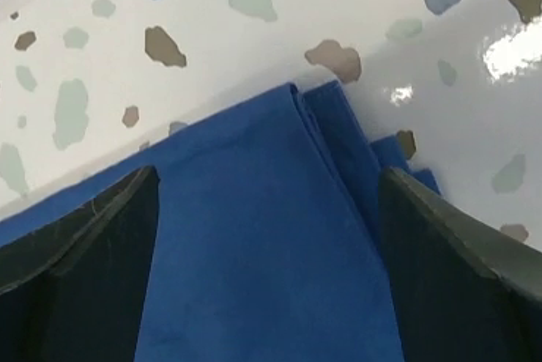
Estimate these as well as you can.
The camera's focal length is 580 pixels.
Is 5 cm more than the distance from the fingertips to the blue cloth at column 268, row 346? Nope.
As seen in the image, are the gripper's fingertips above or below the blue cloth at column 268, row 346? Above.
